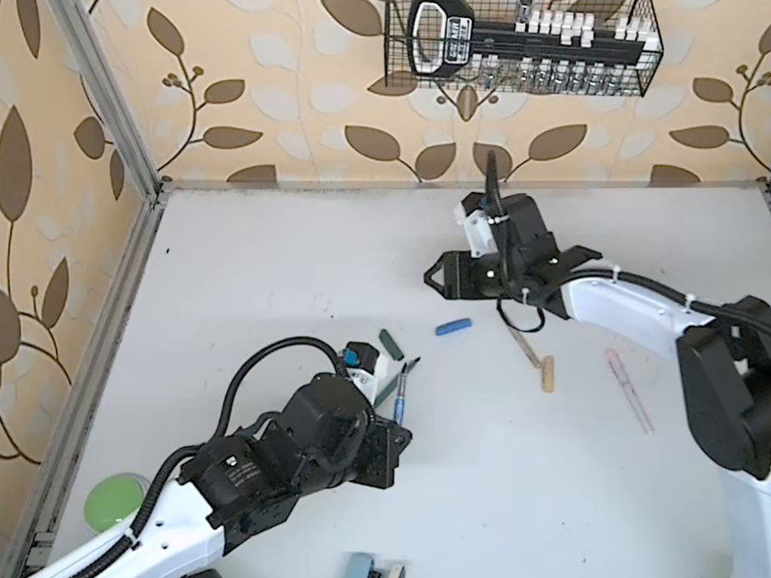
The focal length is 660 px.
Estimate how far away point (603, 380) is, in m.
0.969
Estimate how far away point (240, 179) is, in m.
1.258
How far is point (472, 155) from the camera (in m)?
1.213
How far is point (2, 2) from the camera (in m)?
0.857
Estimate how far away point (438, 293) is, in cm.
91.3
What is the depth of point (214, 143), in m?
1.197
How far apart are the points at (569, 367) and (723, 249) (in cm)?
37.8
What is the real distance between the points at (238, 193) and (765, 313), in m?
0.928
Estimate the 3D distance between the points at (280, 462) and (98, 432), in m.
0.498
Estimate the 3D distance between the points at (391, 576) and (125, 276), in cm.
69.9
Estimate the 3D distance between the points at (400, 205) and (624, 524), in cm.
64.4
